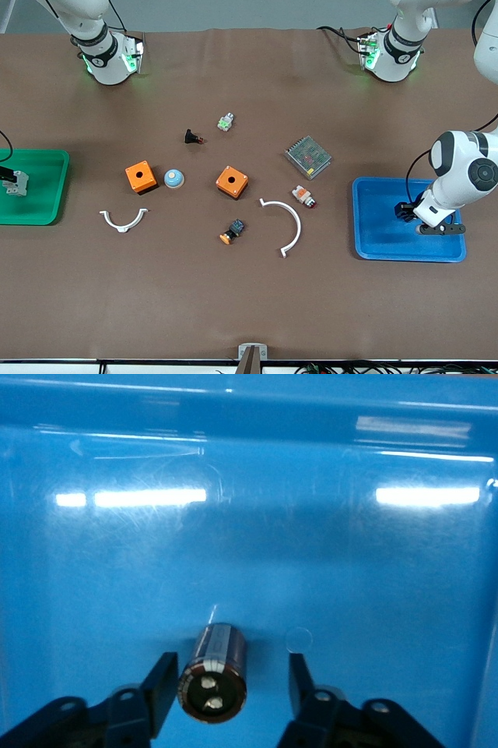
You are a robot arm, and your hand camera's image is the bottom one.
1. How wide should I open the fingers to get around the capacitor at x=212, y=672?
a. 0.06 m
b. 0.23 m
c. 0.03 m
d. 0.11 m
c
